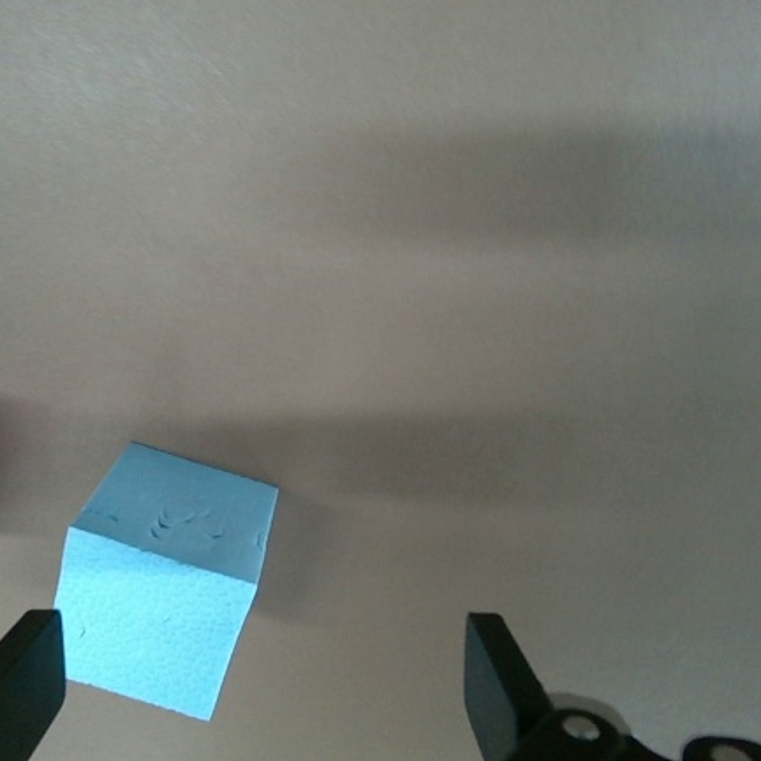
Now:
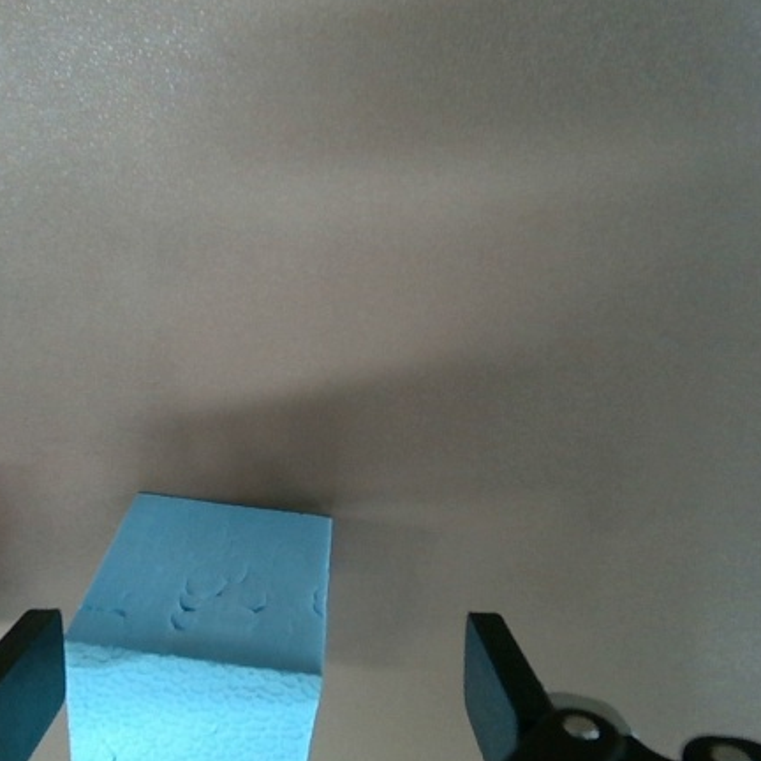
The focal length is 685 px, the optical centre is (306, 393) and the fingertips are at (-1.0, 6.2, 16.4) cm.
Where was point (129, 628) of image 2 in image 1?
[119, 529]
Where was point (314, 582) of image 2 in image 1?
[259, 527]
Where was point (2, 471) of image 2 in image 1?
[23, 405]
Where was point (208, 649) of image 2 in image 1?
[176, 553]
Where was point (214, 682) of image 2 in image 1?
[177, 578]
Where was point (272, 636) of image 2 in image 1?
[223, 555]
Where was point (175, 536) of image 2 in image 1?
[157, 476]
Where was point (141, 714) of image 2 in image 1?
[115, 597]
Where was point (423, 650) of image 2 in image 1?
[332, 611]
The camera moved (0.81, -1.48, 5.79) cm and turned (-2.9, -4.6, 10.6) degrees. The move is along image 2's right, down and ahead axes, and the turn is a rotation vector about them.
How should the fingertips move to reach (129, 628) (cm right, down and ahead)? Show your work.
Match in image 1: (119, 529)
Lens distortion: small
With the camera's turn undone = (119, 529) rotated by (2.9, 4.6, -10.6) degrees = (202, 518)
Shift in y = 518 − 628 = -110 px
Pixels from centre = 518 − 393 = 125 px
Depth = (focal length × move down − pixels from centre × move ahead) / shift = (685 × (-1.48) − 125 × 5.79) / (-110) = (-1013.8 − 723.75) / (-110) = -1737.55 / (-110) = 15.8 cm
Right of the camera = (x − centre x) × depth / focal length = (129 − 306) × 15.8 / 685 = -4.1 cm
Down from the camera = (y − centre y) × depth / focal length = (628 − 393) × 15.8 / 685 = 5.4 cm
From the fingertips = (right, down, depth) − fingertips = (-4.1, 5.4, 15.8) − (-1.0, 6.2, 16.4) = (-3.1, -0.8, -0.6) cm
Between the fingers? maybe
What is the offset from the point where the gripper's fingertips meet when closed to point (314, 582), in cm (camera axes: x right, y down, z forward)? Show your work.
Match in image 1: (259, 527)
Lens distortion: small
With the camera's turn undone = (259, 527) rotated by (2.9, 4.6, -10.6) degrees = (336, 493)
Shift in y = 493 − 582 = -89 px
Pixels from centre = 493 − 393 = 100 px
Depth = (focal length × move down − pixels from centre × move ahead) / shift = (685 × (-1.48) − 100 × 5.79) / (-89) = (-1013.8 − 579) / (-89) = -1592.8 / (-89) = 17.9 cm
Right of the camera = (x − centre x) × depth / focal length = (314 − 306) × 17.9 / 685 = 0.2 cm
Down from the camera = (y − centre y) × depth / focal length = (582 − 393) × 17.9 / 685 = 4.9 cm
From the fingertips = (right, down, depth) − fingertips = (0.2, 4.9, 17.9) − (-1.0, 6.2, 16.4) = (1.2, -1.3, 1.5) cm
Between the fingers? no
